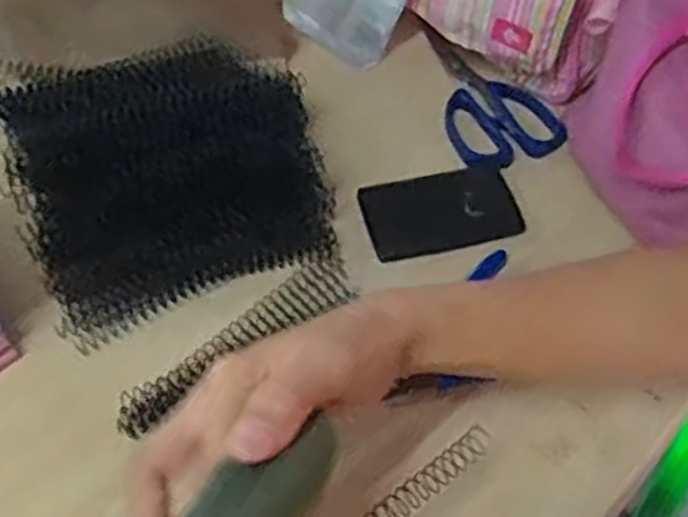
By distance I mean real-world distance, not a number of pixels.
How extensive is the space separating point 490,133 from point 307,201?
0.563 ft

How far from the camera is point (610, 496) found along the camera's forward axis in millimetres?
483

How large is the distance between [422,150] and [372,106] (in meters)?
0.06

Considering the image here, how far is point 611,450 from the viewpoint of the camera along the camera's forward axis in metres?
0.49

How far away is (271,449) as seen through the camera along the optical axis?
32.2 centimetres

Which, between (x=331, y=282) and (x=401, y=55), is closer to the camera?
(x=331, y=282)

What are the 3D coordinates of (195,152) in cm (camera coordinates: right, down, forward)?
(-9.4, -6.8, 56.9)

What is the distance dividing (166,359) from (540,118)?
0.34 meters

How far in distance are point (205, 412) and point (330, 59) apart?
1.378ft

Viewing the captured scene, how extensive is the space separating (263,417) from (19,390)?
257 millimetres

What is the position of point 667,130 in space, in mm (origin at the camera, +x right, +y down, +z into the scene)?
(208, -82, 536)

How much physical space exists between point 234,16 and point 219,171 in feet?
0.48

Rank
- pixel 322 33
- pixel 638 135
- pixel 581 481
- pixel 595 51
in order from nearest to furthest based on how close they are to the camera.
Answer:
pixel 581 481, pixel 638 135, pixel 595 51, pixel 322 33

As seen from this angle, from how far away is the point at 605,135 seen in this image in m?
0.59

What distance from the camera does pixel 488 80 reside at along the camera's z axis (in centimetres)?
71.0

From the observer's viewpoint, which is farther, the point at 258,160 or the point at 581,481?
the point at 258,160

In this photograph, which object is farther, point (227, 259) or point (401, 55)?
point (401, 55)

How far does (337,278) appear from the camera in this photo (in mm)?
571

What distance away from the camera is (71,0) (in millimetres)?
633

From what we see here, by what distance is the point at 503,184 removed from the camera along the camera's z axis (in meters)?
0.63

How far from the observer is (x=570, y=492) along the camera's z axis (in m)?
0.49

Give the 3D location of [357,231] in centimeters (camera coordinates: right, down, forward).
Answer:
(1.0, -1.9, 59.8)

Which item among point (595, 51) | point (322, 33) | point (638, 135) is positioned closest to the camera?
point (638, 135)
